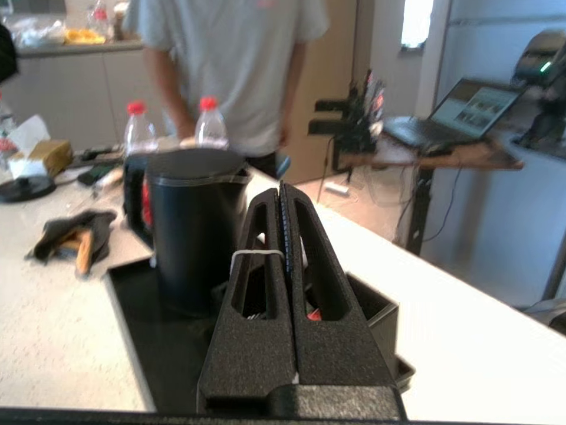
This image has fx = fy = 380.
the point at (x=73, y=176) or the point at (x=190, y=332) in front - The point at (x=190, y=332).
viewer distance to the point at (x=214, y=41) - 0.96 m.
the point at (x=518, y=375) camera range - 0.40 m.
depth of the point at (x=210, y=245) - 0.44 m.
